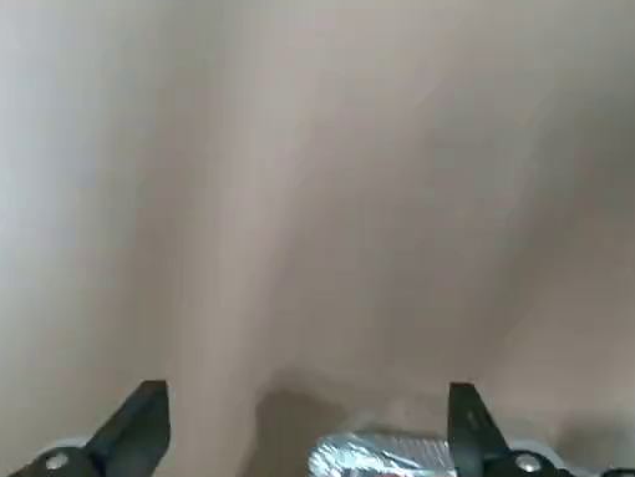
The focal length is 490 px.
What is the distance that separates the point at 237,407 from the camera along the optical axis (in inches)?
13.28

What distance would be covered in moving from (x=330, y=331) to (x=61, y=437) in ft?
0.650

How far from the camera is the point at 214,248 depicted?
0.316 metres

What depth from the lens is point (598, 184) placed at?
1.032 feet

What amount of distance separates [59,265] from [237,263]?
0.114 metres

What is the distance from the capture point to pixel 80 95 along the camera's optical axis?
0.297 meters

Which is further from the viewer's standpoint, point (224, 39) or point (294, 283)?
point (294, 283)

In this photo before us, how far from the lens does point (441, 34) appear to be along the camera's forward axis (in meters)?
0.296

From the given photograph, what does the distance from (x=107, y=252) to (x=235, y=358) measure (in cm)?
10.9

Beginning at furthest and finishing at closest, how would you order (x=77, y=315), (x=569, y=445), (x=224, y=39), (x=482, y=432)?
(x=569, y=445), (x=77, y=315), (x=224, y=39), (x=482, y=432)

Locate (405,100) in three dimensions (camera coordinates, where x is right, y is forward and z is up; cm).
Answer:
(5.6, 30.3, 8.8)

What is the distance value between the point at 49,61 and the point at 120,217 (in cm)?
10.1

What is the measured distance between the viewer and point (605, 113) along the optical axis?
0.307 meters

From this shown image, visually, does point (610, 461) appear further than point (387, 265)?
Yes

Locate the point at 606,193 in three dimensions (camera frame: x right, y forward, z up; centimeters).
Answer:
(19.5, 31.6, 3.0)

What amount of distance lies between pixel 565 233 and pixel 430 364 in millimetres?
129

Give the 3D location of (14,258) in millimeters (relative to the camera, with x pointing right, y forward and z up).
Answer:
(-193, 314, -13)

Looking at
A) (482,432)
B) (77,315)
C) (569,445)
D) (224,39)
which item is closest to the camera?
(482,432)

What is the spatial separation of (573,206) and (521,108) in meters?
0.075

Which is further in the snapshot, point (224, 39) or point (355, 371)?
point (355, 371)

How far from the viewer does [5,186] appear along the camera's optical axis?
305 mm

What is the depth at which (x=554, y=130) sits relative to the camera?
1.012 ft

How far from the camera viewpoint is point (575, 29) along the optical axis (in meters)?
0.298
